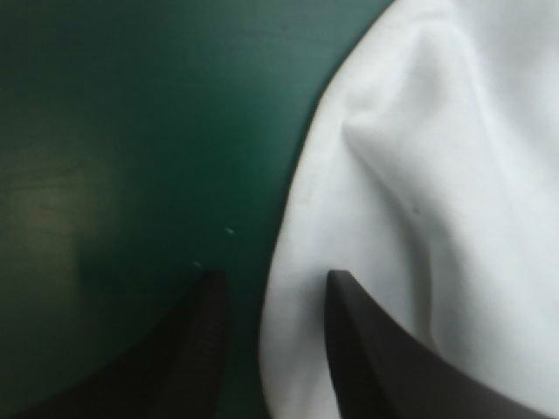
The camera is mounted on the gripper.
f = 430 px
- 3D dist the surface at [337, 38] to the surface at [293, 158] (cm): 3.6
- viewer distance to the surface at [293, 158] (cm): 12.6
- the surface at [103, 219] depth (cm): 12.5
